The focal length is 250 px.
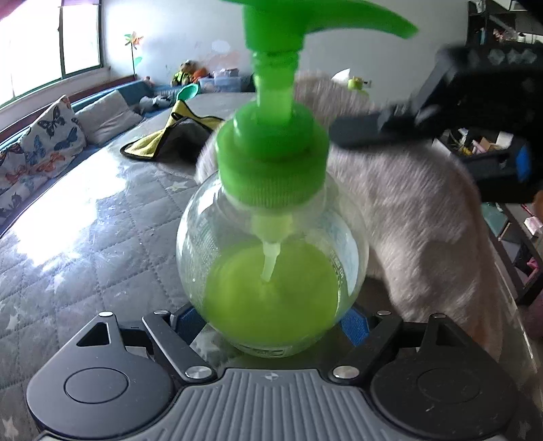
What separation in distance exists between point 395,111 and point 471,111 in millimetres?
33

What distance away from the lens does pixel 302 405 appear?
0.048 m

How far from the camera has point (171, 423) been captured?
0.130 feet

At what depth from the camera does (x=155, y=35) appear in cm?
183.7

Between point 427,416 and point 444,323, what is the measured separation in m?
0.054

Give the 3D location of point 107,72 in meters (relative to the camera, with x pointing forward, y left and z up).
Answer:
(2.039, 1.992, 1.979)

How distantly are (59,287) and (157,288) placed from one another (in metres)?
0.108

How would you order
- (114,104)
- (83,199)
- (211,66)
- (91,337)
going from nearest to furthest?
(91,337) < (83,199) < (114,104) < (211,66)

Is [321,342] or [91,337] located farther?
[321,342]

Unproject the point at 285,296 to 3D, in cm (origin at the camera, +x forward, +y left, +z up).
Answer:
(9.5, -0.5, -2.3)

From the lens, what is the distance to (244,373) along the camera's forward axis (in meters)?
0.060

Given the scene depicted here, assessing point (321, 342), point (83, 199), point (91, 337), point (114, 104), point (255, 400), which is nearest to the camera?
point (255, 400)

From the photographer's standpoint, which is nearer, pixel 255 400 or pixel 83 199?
pixel 255 400

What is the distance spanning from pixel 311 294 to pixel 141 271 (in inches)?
6.20

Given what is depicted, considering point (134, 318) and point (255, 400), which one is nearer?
point (255, 400)

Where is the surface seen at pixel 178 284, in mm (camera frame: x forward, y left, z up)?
(184, 73, -36)

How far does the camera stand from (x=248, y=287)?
9.5cm

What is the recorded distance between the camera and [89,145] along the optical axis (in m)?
1.467

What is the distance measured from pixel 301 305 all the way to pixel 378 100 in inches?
101.22

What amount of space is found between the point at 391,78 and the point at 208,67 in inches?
71.71

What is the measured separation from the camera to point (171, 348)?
71 millimetres

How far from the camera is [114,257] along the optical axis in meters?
0.200

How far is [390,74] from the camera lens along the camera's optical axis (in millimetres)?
1813
